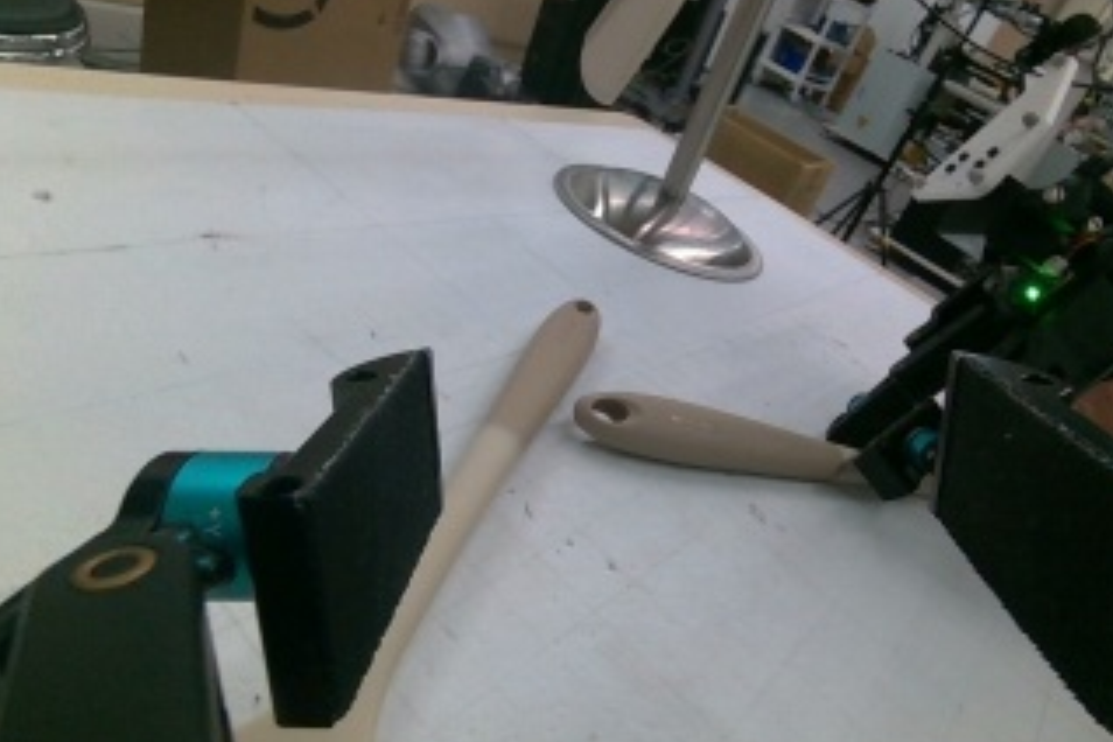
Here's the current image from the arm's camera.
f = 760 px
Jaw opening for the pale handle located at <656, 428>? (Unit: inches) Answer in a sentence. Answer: In reality, the pale handle located at <656, 428> is 0.8 inches wide.
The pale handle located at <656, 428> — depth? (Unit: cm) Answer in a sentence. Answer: The camera is separated from the pale handle located at <656, 428> by 27.7 centimetres.
